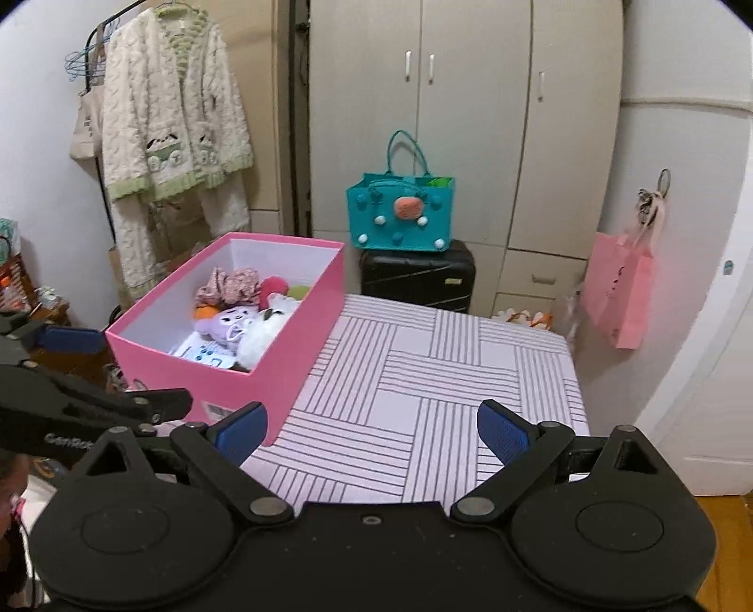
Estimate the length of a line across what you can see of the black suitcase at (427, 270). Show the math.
Real size ~ 35.2 cm
Edge pixels: (360, 259), (474, 278)
Size in the image = sqrt((474 - 360)**2 + (278 - 259)**2) = 116 px
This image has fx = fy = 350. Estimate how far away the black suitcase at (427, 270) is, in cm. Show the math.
Distance from the camera = focal length * real size / size in the image = 350 * 35.2 / 116 = 106.2 cm
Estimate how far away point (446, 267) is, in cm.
102.2
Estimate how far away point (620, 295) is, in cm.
79.0
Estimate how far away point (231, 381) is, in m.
0.288
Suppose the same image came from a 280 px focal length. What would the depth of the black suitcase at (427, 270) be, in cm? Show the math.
Distance from the camera = focal length * real size / size in the image = 280 * 35.2 / 116 = 85.0 cm
